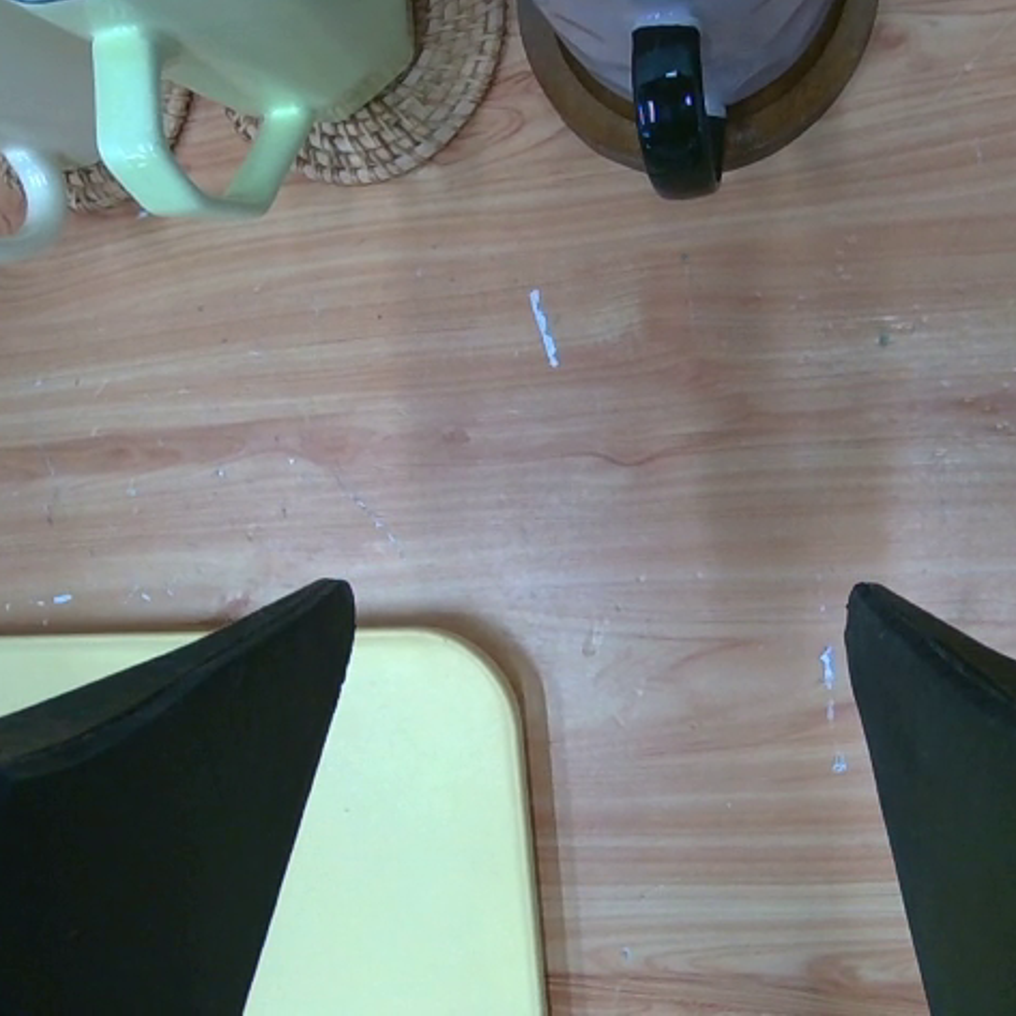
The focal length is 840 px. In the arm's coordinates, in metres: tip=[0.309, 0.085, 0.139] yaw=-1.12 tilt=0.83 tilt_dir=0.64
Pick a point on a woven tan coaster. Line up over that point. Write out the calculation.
Woven tan coaster: pixel (91, 187)
Going straight down, the gripper lands at: (686, 535)
Error right in the picture: about -0.215 m
Error up in the picture: about 0.121 m
Picture right, in the arm's axes = (cos(yaw), sin(yaw)) = (cos(-1.12), sin(-1.12)) = (0.436, -0.900)
Picture up, in the arm's axes = (-sin(yaw), cos(yaw)) = (0.900, 0.436)
Move = error right * picture right + error up * picture up = -0.215 * (0.436, -0.900) + 0.121 * (0.900, 0.436) = (0.015, 0.246) m
Goal = tip + move = (0.309, 0.085) + (0.015, 0.246) = (0.324, 0.331) m
Distance to move = sqrt(0.015^2 + 0.246^2) = 0.246 m
Already lined up (within 0.02 m)? 0.246 >= 0.02, so no
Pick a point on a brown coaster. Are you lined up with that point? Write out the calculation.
Brown coaster: pixel (396, 134)
Going straight down, the gripper lands at: (686, 535)
Error right in the picture: about -0.097 m
Error up in the picture: about 0.131 m
Picture right, in the arm's axes = (cos(yaw), sin(yaw)) = (cos(-1.12), sin(-1.12)) = (0.436, -0.900)
Picture up, in the arm's axes = (-sin(yaw), cos(yaw)) = (0.900, 0.436)
Move = error right * picture right + error up * picture up = -0.097 * (0.436, -0.900) + 0.131 * (0.900, 0.436) = (0.076, 0.144) m
Goal = tip + move = (0.309, 0.085) + (0.076, 0.144) = (0.385, 0.229) m
Distance to move = sqrt(0.076^2 + 0.144^2) = 0.163 m
Lined up (within 0.02 m)? 0.163 >= 0.02, so no
